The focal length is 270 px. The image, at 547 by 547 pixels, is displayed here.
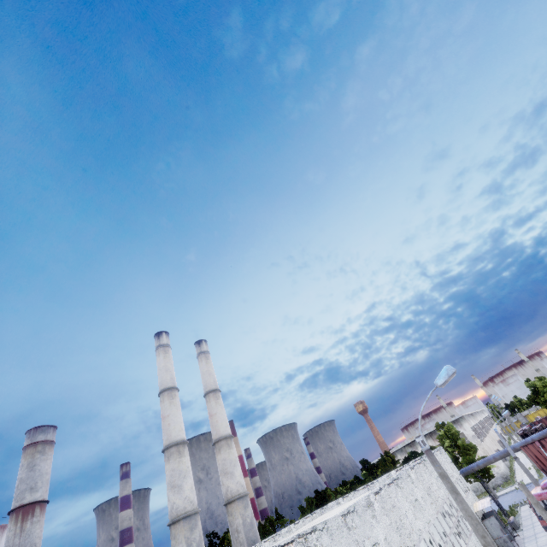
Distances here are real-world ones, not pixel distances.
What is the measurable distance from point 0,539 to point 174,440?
88114mm

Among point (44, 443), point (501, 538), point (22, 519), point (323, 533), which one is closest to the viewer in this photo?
point (323, 533)

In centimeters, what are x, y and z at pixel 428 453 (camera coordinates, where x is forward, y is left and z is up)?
(909, -516, -598)

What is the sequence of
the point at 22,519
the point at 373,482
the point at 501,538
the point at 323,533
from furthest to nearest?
the point at 22,519, the point at 373,482, the point at 501,538, the point at 323,533

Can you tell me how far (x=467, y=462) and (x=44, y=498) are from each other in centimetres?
7384

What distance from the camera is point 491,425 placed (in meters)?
79.9

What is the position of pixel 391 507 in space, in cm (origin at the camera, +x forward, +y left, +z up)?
(1546, -669, -1321)

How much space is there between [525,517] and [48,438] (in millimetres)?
81525

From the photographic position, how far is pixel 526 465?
47.4 m

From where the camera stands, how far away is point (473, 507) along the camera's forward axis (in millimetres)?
25188

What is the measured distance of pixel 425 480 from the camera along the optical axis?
69.8 feet

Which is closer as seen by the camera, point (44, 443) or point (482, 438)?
point (482, 438)

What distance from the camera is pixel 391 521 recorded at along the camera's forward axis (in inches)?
572

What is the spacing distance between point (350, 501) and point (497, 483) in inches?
1099

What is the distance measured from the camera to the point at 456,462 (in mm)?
33438

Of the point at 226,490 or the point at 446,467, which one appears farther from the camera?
the point at 226,490

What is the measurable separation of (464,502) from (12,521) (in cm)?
7690

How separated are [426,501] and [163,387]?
27836mm

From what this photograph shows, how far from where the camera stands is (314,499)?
45.8m

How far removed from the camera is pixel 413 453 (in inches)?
1412

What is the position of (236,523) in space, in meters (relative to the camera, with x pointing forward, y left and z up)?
(28.62, 3.89, -26.17)

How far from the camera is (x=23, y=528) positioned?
160 ft
